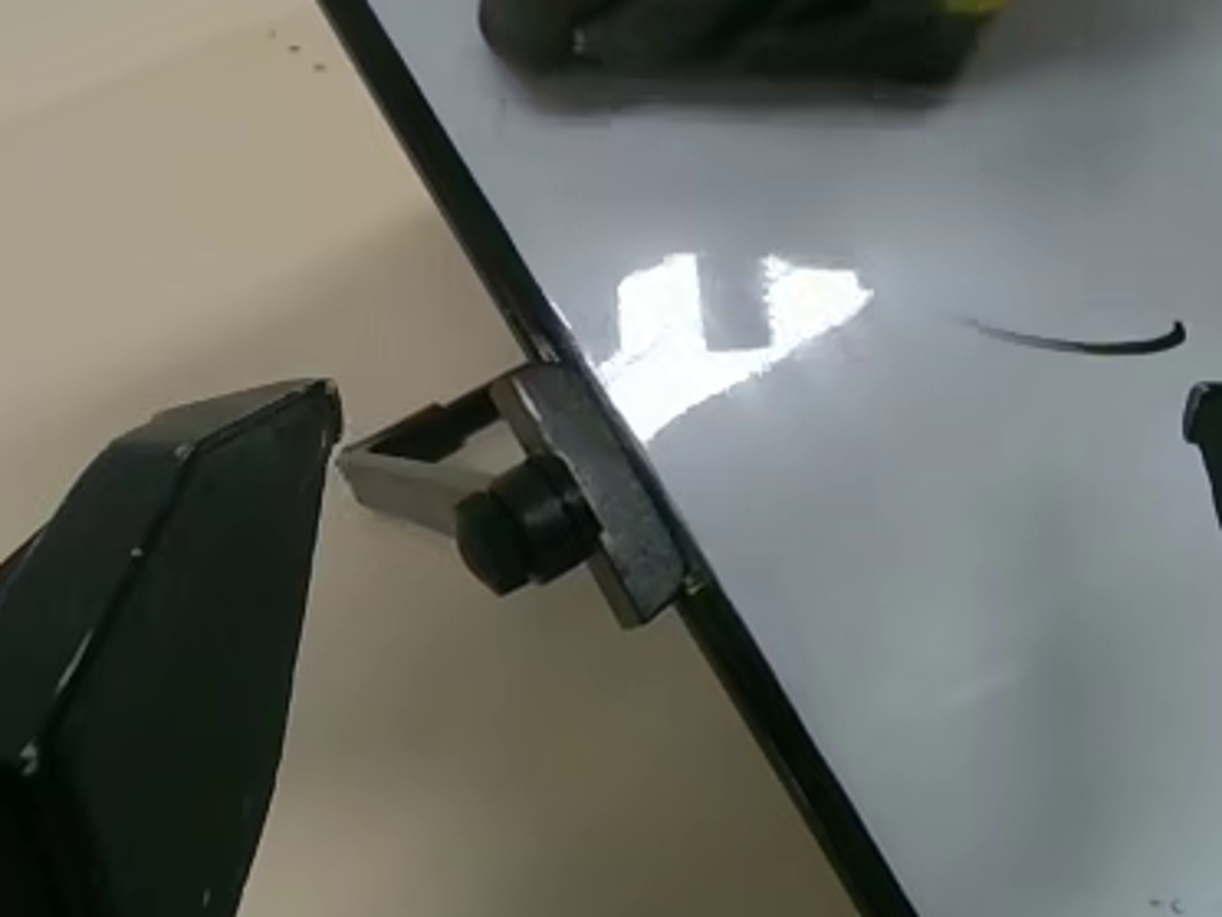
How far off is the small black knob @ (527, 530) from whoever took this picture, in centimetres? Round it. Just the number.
15
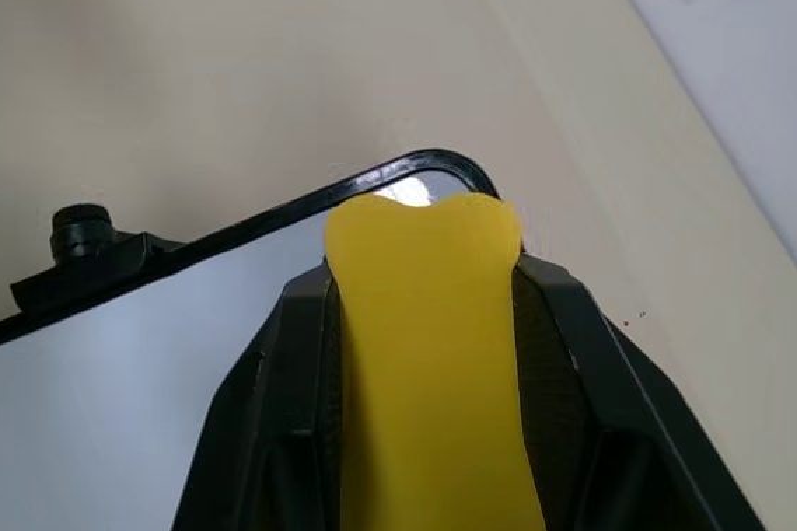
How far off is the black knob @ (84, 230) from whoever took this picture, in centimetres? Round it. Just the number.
12
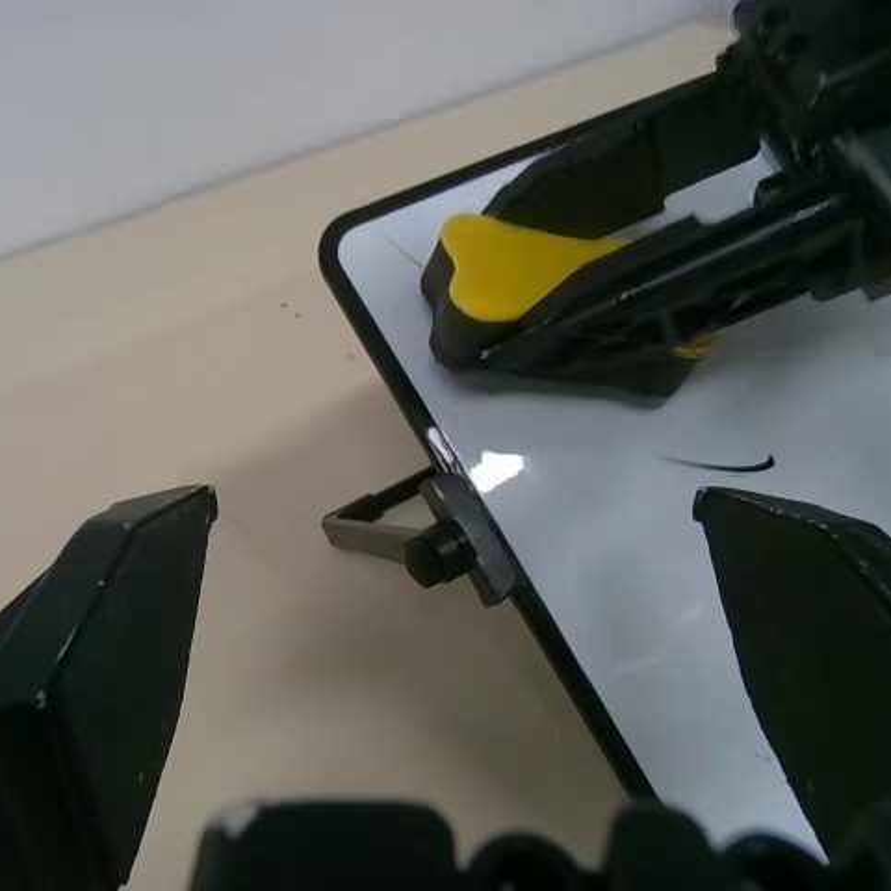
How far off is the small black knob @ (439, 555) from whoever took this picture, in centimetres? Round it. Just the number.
17
